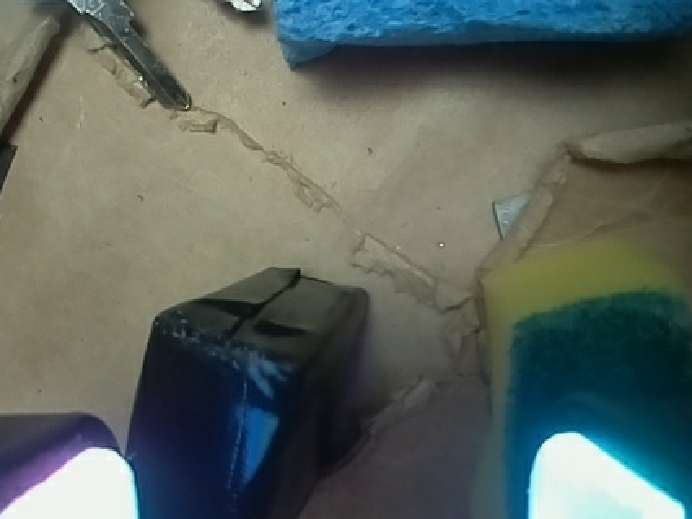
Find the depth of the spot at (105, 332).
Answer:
11.5 centimeters
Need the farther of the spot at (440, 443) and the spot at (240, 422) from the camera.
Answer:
the spot at (440, 443)
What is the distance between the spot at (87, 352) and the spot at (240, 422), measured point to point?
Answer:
6.5 centimeters
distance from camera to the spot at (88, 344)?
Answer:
11.5 centimeters
